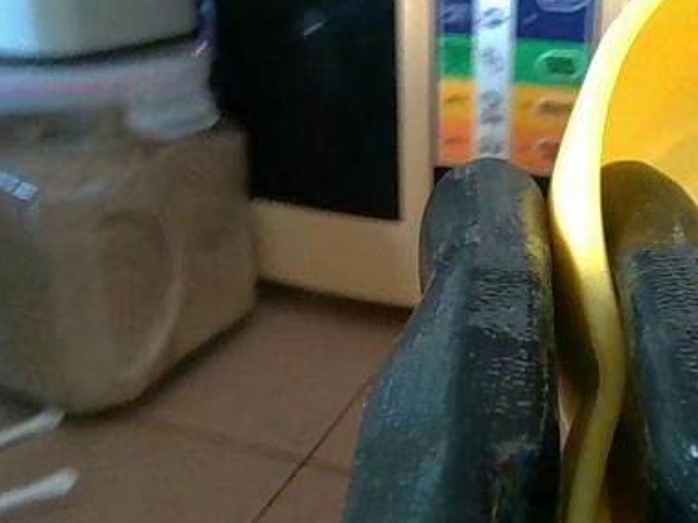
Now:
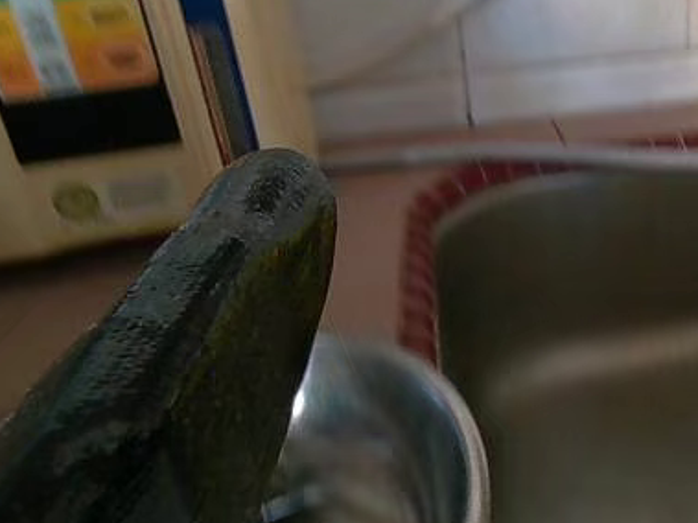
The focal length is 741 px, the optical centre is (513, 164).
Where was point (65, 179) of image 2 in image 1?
hidden
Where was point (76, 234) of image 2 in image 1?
hidden
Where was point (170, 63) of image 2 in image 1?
hidden
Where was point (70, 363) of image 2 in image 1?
on the gripper
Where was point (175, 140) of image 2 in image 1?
hidden
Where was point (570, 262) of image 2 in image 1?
out of view
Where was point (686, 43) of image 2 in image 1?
out of view
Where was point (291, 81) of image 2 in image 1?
hidden
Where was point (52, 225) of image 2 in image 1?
hidden
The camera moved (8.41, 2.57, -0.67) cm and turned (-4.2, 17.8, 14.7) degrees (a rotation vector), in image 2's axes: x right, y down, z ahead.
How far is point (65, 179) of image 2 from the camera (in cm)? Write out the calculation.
Match in image 1: hidden, so can't triangulate
Depth ≈ 33.2 cm
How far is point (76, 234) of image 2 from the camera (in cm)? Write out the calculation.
Match in image 1: hidden, so can't triangulate
Depth ≈ 34.2 cm
